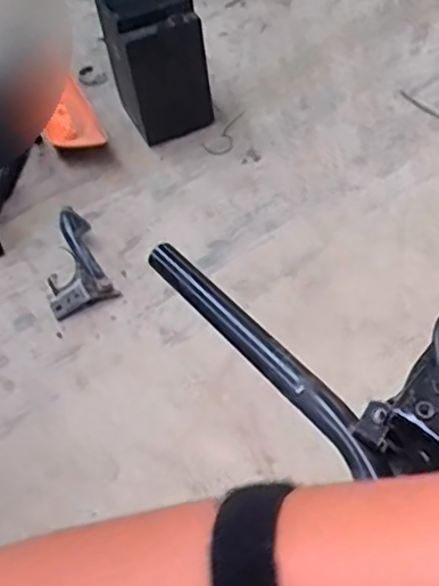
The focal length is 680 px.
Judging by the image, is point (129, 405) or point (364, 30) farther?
point (364, 30)

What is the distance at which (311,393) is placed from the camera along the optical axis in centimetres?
38.7

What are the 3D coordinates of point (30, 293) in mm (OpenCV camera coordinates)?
(-330, 0, 1197)

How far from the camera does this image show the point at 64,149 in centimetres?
139.6

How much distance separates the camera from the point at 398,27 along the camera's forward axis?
1.70 m

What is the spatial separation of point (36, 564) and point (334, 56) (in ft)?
5.18

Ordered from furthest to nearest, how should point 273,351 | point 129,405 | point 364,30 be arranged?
point 364,30
point 129,405
point 273,351

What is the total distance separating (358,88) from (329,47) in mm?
181

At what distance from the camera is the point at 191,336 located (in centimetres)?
111.0

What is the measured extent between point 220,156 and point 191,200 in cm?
14.8

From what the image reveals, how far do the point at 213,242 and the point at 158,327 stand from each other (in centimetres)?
22.4

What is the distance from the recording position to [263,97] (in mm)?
1544

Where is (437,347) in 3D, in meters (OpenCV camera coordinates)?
(0.118, 0.030, 0.365)

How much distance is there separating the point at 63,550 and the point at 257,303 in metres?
0.95

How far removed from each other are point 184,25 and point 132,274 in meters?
0.52

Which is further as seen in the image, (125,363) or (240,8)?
(240,8)

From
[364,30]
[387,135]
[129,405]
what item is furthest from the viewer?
[364,30]

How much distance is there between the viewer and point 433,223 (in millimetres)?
1275

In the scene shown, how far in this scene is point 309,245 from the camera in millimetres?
1235

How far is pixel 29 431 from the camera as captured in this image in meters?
1.06

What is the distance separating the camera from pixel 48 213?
1.29 metres

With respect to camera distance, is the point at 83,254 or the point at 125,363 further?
the point at 83,254

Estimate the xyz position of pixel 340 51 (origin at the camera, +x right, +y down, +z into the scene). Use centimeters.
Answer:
(29.5, -58.8, 164.5)
